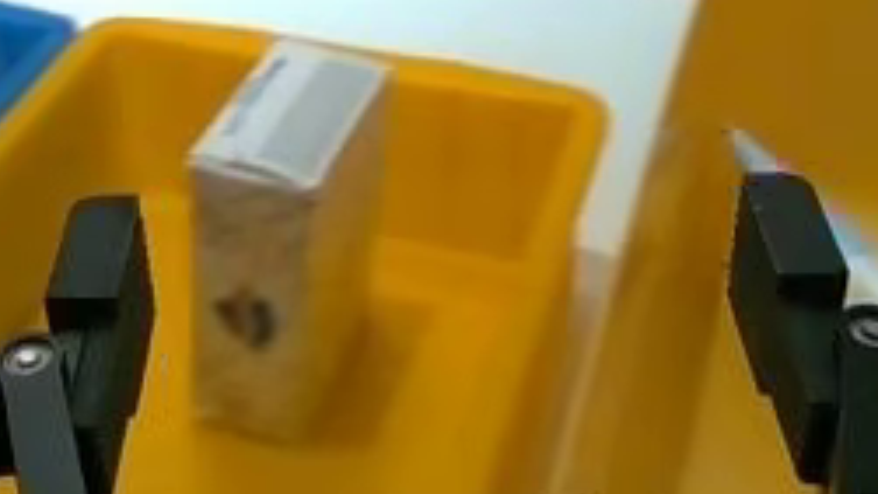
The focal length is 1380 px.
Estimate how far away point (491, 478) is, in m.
0.312
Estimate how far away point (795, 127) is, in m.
0.457
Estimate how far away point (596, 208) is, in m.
0.483
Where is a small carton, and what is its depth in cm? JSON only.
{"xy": [288, 169], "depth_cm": 34.6}
